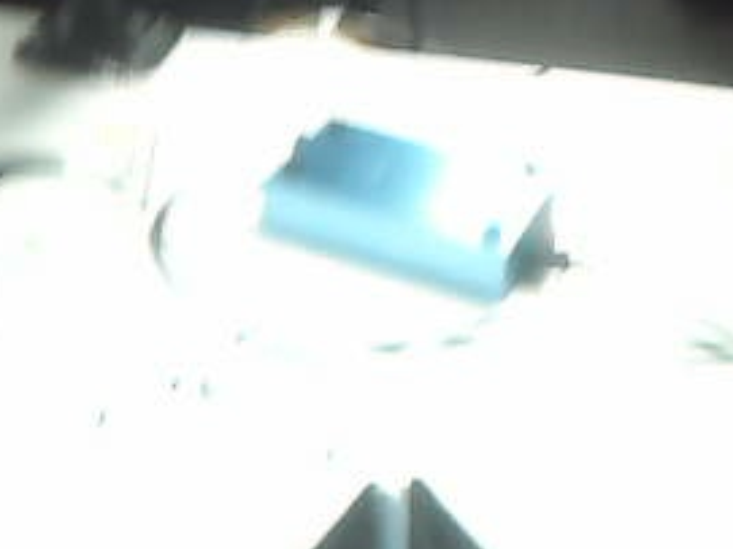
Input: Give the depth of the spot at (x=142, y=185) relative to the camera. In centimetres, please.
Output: approx. 71.1 centimetres
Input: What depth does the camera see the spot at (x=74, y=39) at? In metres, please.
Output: approx. 0.846 metres
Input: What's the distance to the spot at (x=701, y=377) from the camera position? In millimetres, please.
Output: approx. 591 millimetres
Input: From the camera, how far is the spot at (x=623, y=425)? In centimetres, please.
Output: approx. 56.4 centimetres
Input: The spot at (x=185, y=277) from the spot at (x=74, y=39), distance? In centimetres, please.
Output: approx. 28.1 centimetres
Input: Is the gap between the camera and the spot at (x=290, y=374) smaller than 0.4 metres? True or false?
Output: false
